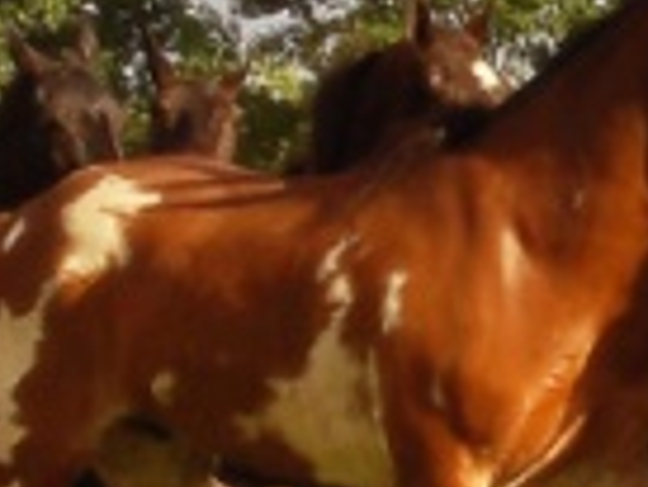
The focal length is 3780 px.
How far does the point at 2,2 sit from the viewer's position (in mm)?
65943

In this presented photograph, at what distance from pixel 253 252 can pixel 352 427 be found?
65 cm

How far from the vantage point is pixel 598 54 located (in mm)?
11773

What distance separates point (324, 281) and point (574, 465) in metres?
0.98

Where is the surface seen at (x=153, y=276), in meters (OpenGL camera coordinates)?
(-0.54, -0.10, -11.91)

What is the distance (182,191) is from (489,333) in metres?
1.57

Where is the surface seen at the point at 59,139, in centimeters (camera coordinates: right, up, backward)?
(-116, 46, -1655)

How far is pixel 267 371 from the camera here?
1160 centimetres

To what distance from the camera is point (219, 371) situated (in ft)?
38.4

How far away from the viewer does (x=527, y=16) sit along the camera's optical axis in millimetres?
63750

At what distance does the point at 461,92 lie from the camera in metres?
15.4

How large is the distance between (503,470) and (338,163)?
4519 millimetres

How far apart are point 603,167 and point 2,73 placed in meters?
52.5

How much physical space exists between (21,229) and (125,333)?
0.72 m

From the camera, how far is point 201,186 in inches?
488

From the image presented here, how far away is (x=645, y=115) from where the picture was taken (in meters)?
11.6

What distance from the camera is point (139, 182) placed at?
12.4 metres

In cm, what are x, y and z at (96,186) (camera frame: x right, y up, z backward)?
(-75, 19, -1245)
